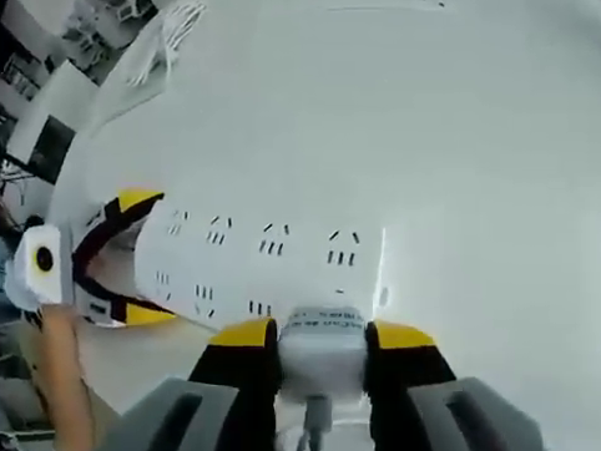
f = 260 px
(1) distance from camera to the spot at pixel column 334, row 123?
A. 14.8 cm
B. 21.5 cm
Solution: B.
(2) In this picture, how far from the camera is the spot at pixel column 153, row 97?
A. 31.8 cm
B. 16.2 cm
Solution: A.
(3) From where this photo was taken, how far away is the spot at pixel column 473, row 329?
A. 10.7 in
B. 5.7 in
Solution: B.
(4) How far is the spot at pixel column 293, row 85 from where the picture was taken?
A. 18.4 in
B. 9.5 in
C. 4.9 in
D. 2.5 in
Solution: B.
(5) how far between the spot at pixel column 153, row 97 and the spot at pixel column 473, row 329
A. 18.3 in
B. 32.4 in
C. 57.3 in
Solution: A.
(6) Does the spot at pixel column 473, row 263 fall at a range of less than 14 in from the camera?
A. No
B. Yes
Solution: B.
